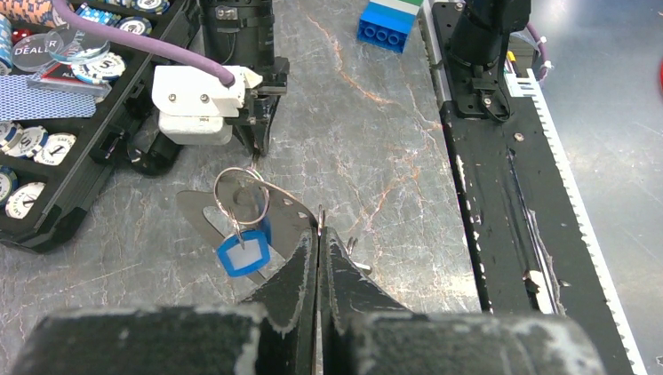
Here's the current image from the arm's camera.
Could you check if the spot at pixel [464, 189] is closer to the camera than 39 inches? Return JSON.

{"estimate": true}

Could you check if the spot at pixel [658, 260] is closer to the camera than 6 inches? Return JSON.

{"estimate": false}

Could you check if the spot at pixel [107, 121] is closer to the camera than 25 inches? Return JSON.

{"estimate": true}

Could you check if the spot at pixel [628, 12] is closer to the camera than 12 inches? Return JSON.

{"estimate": false}

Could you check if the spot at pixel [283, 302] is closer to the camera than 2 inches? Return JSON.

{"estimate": false}

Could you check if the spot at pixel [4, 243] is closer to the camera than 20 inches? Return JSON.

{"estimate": true}

